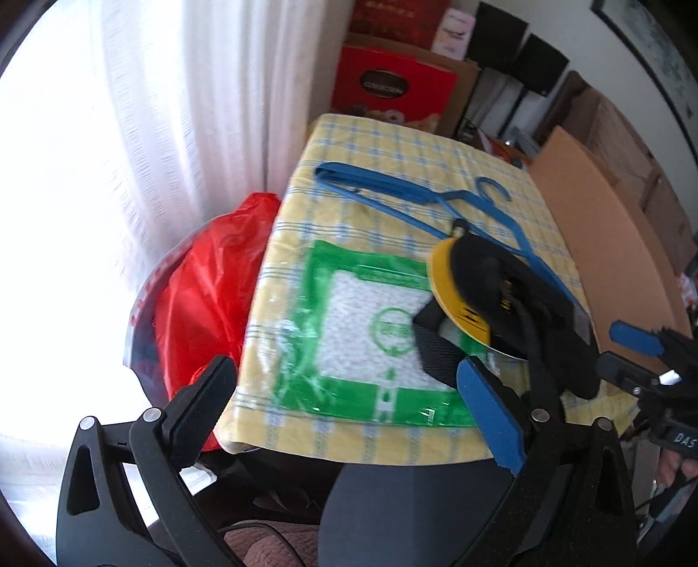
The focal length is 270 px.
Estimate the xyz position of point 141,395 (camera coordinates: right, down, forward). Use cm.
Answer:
(-26.1, 14.4, 24.7)

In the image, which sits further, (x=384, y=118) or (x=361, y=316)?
(x=384, y=118)

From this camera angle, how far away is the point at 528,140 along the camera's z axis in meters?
0.817

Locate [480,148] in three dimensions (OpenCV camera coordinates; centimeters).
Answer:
(39.0, -38.7, 65.3)

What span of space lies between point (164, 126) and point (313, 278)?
252 mm

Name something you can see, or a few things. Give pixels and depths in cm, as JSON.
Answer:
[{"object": "red plastic bag", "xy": [209, 257], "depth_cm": 30.8}, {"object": "yellow-and-blue checked cloth", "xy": [392, 143], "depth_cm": 31.4}, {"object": "white curtain", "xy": [175, 109], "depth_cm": 21.4}]

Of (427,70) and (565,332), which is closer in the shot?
(565,332)

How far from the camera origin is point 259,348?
0.165m

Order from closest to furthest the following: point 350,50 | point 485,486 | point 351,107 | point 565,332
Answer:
point 485,486 < point 565,332 < point 350,50 < point 351,107

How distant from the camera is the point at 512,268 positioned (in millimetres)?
191

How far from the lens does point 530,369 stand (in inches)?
5.84

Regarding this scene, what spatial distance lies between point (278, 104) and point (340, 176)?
16.0cm

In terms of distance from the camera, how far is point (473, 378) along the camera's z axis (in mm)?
94

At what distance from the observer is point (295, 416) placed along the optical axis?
0.147 m

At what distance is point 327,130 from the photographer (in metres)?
0.309

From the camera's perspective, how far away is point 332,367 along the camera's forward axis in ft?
0.522

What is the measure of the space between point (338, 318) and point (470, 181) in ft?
0.837

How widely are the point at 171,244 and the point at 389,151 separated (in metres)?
0.345
